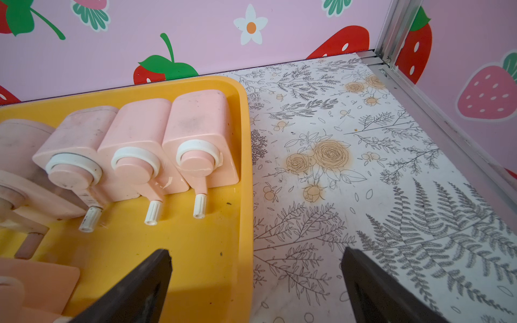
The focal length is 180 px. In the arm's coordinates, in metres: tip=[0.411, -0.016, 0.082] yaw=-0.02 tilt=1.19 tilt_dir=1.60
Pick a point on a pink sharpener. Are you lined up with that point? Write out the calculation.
Pink sharpener: at (198, 136)
Spot straight below the gripper: (265, 286)
Offset right in the image: about -0.046 m
Offset up in the image: about 0.082 m
Image right, in the arm's axes = (cos(yaw), sin(yaw)) = (cos(-0.02), sin(-0.02)) = (1.000, -0.020)
Image up, in the arm's axes = (-sin(yaw), cos(yaw)) = (0.020, 1.000)
Move = offset right * image right + offset up * image up = -0.046 * (1.000, -0.020) + 0.082 * (0.020, 1.000) = (-0.044, 0.083) m
Target = tip + move = (0.411, -0.016) + (-0.044, 0.083) = (0.367, 0.067) m
Distance to move = sqrt((-0.044)^2 + 0.083^2) = 0.094 m
Lined up (within 0.02 m)? 0.094 >= 0.02, so no
